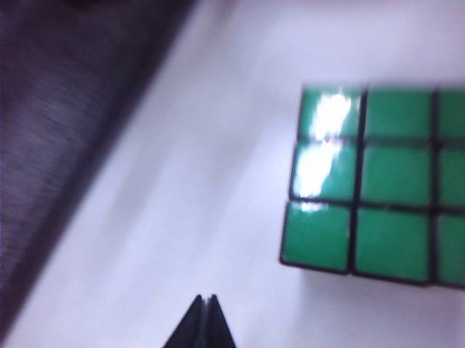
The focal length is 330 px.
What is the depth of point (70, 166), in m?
0.182
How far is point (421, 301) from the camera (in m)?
0.134
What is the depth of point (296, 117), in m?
0.175
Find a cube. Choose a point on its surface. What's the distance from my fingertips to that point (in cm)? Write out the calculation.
Where the fingertips would meet: pixel (205, 301), depth ~ 9.6 cm
Cube: pixel (393, 242), depth ~ 9.0 cm
Forward = object depth - fingertip depth = 9.0 - 9.6 = -0.6 cm
Right of the fingertips ~ 5.1 cm
Down from the fingertips ~ -1.8 cm
Straight-line distance = sqrt(forward**2 + right**2 + down**2) = sqrt((-0.6)**2 + 5.1**2 + (-1.8)**2) = 5.4 cm
